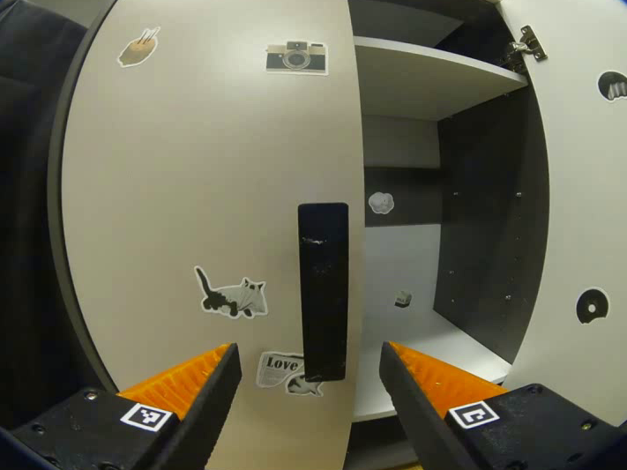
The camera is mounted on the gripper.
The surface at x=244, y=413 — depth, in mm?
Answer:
~213 millimetres.
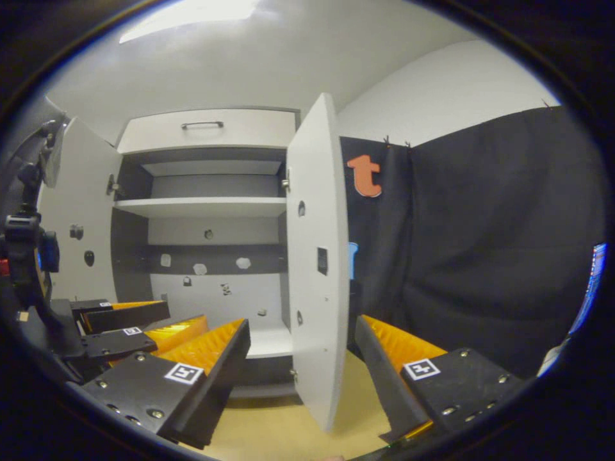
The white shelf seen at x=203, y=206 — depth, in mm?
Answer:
~476 millimetres.
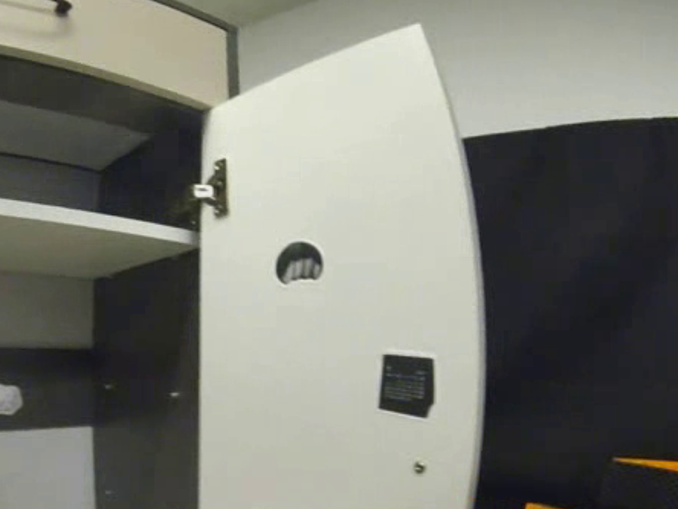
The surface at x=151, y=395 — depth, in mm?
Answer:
~478 millimetres.
